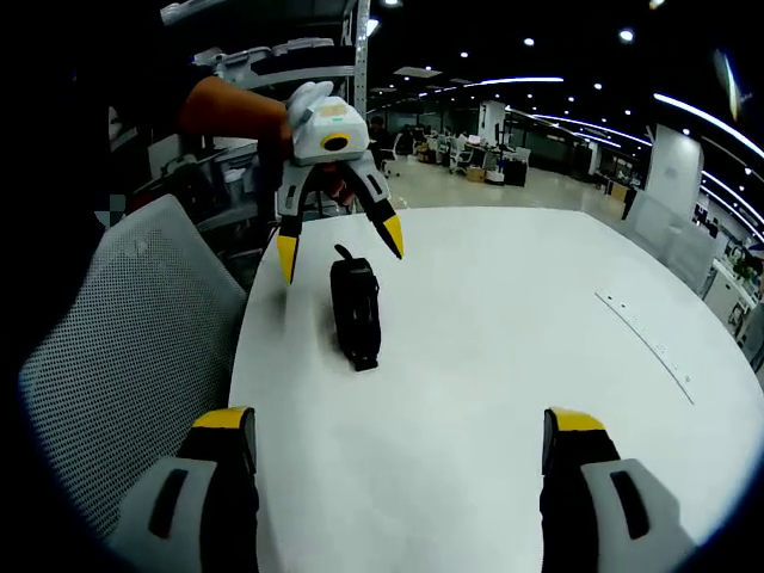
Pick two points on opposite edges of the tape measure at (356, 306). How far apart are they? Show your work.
Actual size ≈ 4.5 cm
Endpoints: (334, 309), (378, 305)
Size in the image = √((378 - 334)² + (309 - 305)²) = 44 px
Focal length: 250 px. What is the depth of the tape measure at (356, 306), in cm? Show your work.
Depth = focal length · actual size / size in the image = 250 · 4.5 / 44 = 25.6 cm
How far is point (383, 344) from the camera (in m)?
0.282
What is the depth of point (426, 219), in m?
0.591
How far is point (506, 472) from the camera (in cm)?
16.0
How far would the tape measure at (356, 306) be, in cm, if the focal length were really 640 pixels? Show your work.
Depth = focal length · actual size / size in the image = 640 · 4.5 / 44 = 65.5 cm
